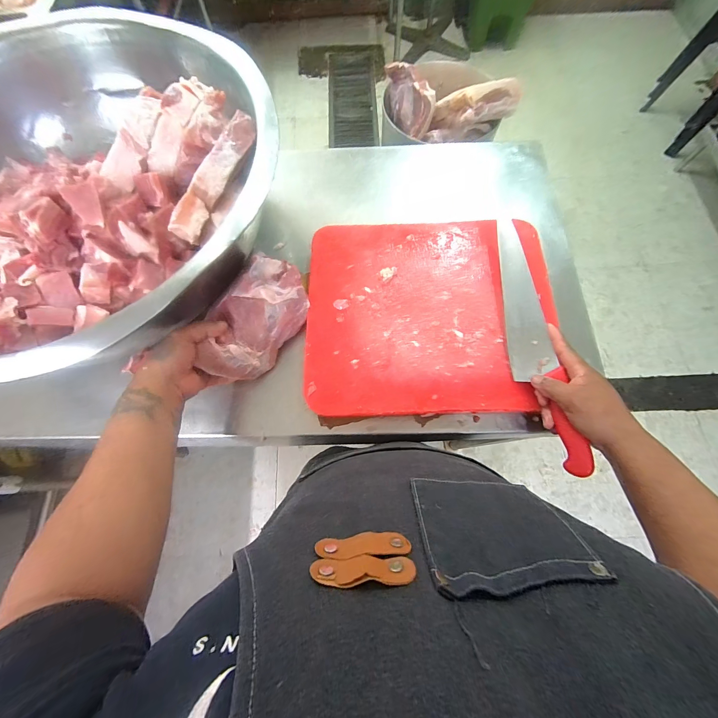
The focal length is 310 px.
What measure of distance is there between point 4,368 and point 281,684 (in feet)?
1.411

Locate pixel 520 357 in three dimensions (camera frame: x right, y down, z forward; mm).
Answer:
(238, -2, 459)

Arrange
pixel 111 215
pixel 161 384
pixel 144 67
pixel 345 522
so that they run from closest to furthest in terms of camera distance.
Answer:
pixel 345 522 < pixel 161 384 < pixel 111 215 < pixel 144 67

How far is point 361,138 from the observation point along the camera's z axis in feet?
6.491

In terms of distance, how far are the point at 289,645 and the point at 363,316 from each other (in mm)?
408

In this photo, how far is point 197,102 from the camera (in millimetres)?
436

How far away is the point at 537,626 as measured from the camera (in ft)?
0.555

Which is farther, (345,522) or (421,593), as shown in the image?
(345,522)

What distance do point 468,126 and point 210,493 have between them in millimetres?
1841

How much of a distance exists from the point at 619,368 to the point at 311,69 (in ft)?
8.875

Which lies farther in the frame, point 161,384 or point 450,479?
point 161,384

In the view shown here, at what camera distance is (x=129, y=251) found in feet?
1.480

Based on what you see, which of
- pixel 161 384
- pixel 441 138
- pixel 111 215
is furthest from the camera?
pixel 441 138

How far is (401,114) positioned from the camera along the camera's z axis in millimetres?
1382

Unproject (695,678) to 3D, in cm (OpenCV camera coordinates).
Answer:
(15.1, 14.4, 14.0)

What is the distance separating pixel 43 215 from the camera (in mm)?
404

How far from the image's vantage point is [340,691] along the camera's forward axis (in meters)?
0.143

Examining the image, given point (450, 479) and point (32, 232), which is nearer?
point (450, 479)

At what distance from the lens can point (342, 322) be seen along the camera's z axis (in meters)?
0.503

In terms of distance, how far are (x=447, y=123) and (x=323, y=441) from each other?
4.706ft

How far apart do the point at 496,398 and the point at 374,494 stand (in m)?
0.265

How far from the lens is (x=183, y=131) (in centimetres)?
43.7

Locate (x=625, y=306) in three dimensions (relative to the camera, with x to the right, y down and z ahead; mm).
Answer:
(1309, -257, 1538)
